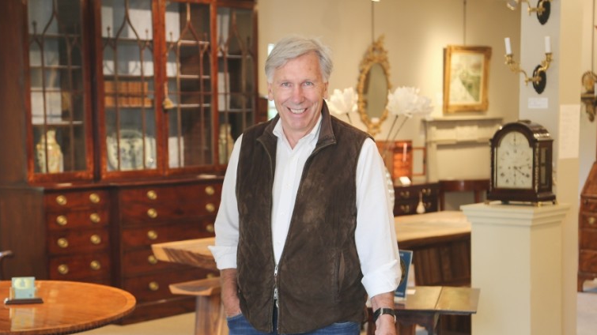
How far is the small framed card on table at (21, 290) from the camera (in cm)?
372.9
